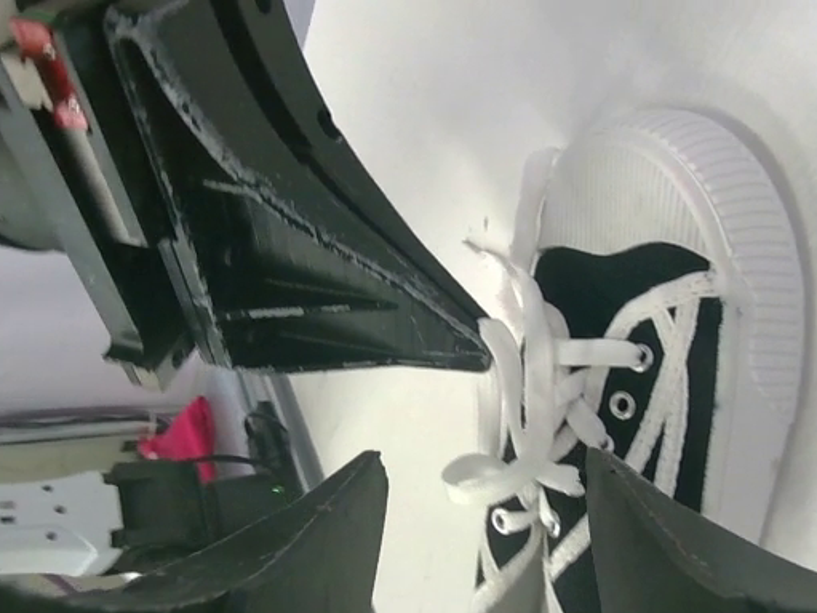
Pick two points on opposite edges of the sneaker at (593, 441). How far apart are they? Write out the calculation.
True size ~ 9.0 cm
Edges: (494, 417), (772, 486)
Size in pixels = sqrt((772 - 494)**2 + (486 - 417)**2) = 286 px
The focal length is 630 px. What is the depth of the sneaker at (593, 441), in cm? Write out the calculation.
Distance from the camera = focal length * true size / size in pixels = 630 * 9.0 / 286 = 19.8 cm
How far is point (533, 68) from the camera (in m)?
0.286
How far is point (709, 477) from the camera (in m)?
0.183
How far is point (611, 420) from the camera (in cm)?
19.8
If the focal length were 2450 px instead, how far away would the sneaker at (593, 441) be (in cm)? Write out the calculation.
Distance from the camera = focal length * true size / size in pixels = 2450 * 9.0 / 286 = 77.1 cm
